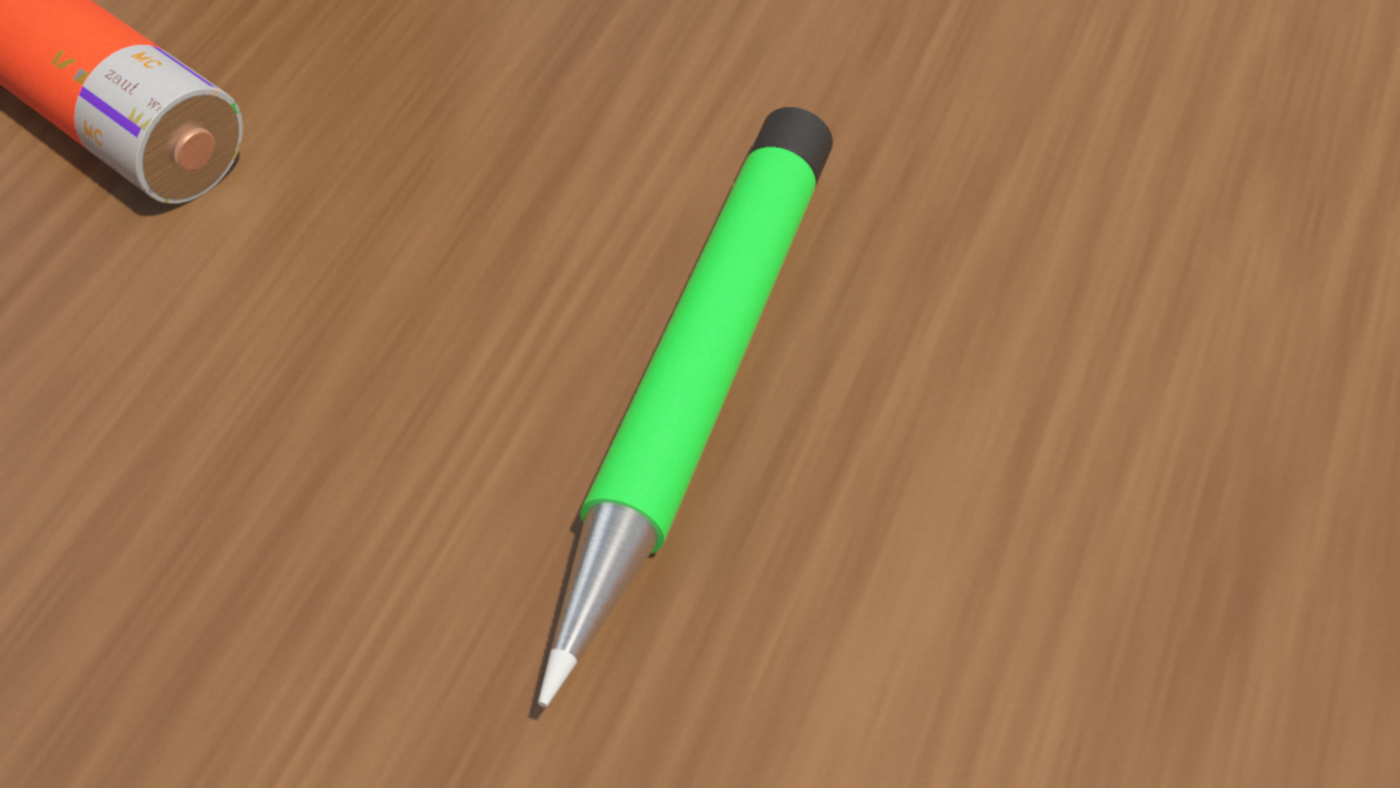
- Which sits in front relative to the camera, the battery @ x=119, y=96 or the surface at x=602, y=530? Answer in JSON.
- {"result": "surface at x=602, y=530"}
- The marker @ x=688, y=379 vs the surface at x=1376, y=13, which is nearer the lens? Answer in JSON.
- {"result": "marker @ x=688, y=379"}
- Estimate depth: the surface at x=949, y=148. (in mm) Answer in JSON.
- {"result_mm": 286}
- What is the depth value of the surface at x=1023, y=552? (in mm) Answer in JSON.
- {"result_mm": 234}
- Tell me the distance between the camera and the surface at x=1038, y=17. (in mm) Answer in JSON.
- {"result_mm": 309}
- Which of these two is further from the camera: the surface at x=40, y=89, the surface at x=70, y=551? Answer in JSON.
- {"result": "surface at x=40, y=89"}
